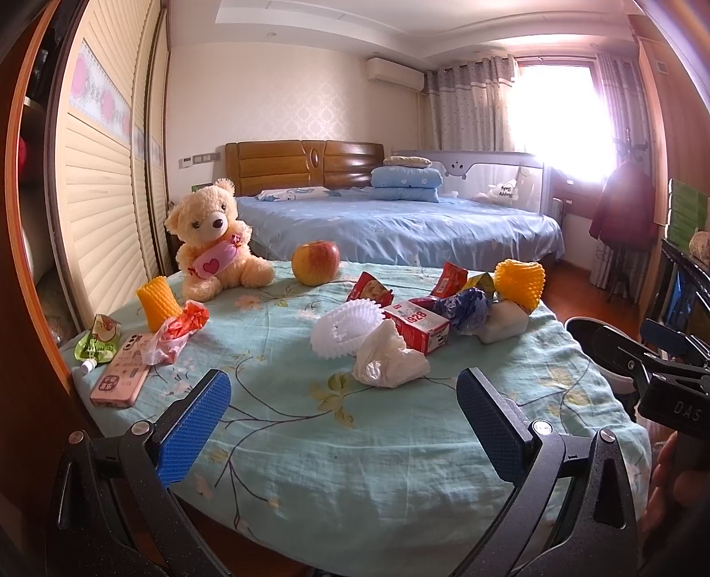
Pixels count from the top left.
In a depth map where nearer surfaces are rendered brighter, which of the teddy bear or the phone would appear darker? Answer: the teddy bear
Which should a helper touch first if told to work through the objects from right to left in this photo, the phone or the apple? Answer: the apple
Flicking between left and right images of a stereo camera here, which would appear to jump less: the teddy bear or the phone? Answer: the teddy bear
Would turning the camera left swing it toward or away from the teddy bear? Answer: toward
